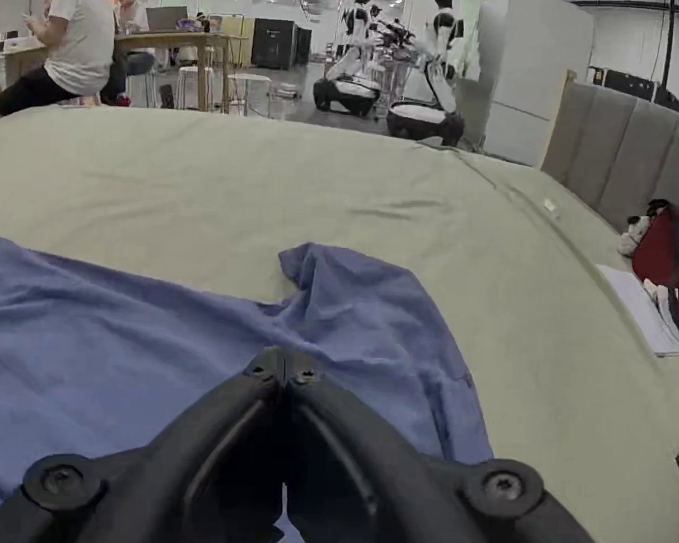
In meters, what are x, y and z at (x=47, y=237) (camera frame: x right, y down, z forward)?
(-0.351, -0.023, 0.276)

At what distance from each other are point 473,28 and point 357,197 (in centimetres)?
326.5

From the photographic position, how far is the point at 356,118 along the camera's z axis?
321.4 cm

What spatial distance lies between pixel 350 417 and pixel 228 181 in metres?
0.47

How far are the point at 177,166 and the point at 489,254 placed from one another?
0.54m

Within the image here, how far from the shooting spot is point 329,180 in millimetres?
553

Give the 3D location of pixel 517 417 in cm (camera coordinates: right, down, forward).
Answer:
(15.9, 13.4, 24.3)

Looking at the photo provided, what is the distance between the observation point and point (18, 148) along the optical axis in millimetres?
436

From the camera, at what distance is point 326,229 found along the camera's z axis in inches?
16.50

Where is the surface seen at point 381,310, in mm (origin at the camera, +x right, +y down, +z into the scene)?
(38, 36, 287)

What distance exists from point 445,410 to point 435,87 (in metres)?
2.95

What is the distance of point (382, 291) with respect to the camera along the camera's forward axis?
304 mm

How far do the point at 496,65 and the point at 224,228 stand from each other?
3131 millimetres

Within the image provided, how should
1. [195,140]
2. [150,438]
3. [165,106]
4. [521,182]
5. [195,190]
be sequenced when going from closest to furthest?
[150,438], [195,190], [195,140], [521,182], [165,106]

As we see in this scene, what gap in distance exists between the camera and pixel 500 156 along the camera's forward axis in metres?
2.77

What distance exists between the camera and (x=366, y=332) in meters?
0.27

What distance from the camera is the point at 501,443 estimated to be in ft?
0.73

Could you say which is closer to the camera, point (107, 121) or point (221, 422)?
point (221, 422)

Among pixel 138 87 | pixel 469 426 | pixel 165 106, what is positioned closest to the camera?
pixel 469 426

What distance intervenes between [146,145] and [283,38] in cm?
725.5

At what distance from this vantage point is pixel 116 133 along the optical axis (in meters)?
0.58

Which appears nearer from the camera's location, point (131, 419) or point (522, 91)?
point (131, 419)
